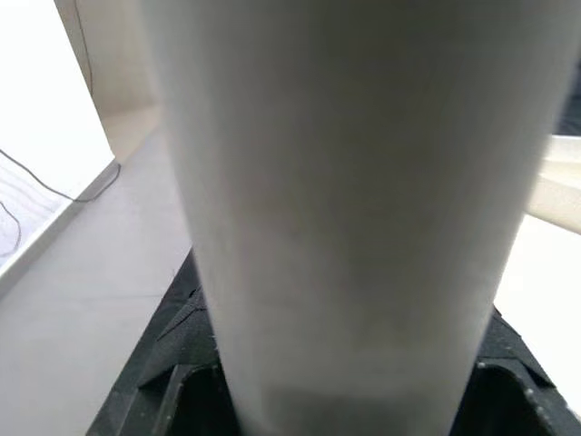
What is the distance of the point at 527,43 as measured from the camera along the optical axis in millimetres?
38

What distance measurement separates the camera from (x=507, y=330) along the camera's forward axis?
2.68 inches

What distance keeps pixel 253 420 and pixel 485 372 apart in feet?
0.13

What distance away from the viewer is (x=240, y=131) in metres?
0.04

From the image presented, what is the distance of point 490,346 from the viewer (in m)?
0.06

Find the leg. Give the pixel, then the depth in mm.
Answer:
(354, 209), 44 mm

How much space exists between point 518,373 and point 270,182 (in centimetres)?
5.3

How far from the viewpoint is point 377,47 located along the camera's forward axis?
0.04 metres

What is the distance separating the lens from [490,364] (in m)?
0.06

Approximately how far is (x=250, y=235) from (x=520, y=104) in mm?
36

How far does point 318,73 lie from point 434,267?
2.9 centimetres

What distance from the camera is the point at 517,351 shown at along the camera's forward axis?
64 mm

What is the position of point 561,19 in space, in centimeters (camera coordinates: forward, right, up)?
(3.9, 2.9, 2.1)

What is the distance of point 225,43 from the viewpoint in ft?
0.13

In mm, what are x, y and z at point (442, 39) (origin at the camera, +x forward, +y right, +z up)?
(37, 15, 17)
